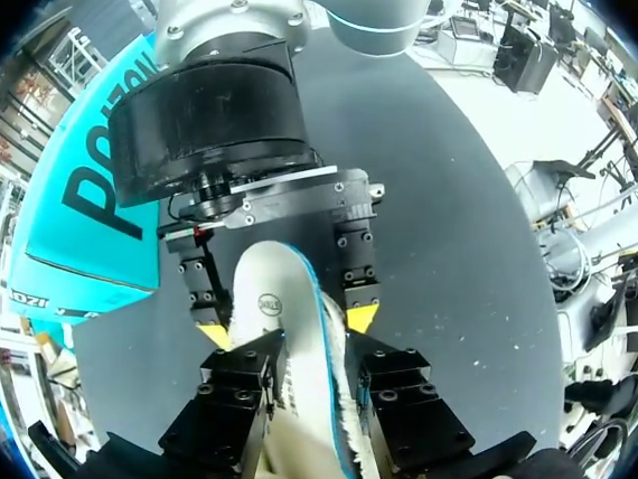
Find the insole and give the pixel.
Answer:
(287, 331)

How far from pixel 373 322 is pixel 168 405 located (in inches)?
8.88

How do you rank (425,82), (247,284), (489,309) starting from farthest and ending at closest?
(425,82), (489,309), (247,284)

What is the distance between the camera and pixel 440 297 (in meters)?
0.158

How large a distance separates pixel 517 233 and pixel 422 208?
10.0cm

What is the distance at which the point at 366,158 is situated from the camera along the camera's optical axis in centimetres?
20.5

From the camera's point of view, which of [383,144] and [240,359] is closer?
[240,359]

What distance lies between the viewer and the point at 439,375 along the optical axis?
139 millimetres

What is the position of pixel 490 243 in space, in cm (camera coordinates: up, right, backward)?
(-0.2, 14.6, -16.2)

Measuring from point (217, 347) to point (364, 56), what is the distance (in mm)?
404

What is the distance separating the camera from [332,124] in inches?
8.87

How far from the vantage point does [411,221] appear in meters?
0.180

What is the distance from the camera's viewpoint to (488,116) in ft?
3.386

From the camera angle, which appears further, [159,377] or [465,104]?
[465,104]

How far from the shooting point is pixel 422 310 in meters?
0.158

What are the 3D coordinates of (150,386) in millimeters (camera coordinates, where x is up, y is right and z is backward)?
(-159, -184, -171)

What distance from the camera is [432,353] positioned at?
14.6 cm

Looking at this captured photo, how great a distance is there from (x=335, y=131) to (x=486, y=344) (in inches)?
9.35
